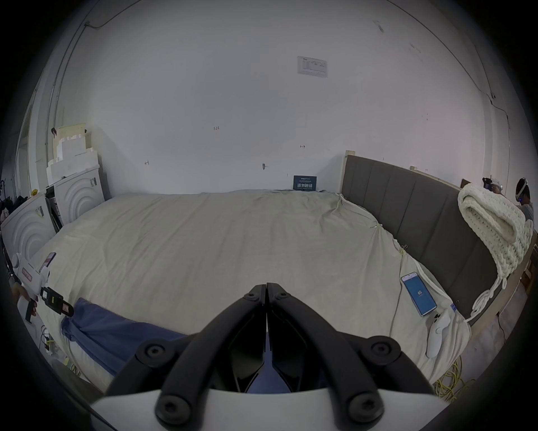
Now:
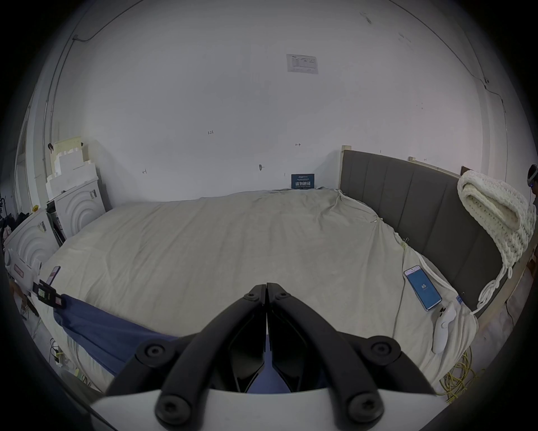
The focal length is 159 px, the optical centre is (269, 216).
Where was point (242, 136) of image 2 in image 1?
[248, 134]
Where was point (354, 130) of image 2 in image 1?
[359, 136]
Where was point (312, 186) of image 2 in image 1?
[314, 188]
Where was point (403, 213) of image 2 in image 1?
[403, 220]
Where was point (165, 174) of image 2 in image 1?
[167, 167]
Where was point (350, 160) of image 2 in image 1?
[353, 165]
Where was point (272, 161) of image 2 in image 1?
[276, 161]
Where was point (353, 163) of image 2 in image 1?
[356, 168]
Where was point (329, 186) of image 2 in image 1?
[330, 190]
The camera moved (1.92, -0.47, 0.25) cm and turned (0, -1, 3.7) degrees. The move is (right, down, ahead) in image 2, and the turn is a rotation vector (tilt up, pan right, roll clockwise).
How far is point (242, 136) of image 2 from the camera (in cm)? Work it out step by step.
Match in image 1: (248, 134)
Lens distortion: too large to triangulate
Depth ≈ 100.4 cm
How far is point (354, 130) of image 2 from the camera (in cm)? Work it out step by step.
Match in image 1: (359, 136)
Lens distortion: too large to triangulate
Depth ≈ 99.8 cm
